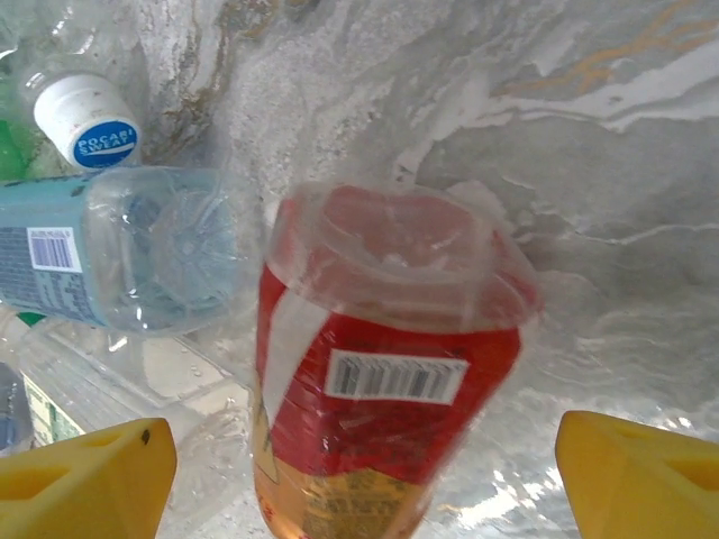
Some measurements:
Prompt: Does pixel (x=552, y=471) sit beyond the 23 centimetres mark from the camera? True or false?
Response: false

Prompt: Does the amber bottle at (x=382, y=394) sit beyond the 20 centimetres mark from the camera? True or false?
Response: false

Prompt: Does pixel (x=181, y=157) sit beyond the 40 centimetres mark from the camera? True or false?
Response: false

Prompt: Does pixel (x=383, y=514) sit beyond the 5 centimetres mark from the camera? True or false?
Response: true

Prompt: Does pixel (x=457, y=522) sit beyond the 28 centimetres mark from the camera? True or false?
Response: false

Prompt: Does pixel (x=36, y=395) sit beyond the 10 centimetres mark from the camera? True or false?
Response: true

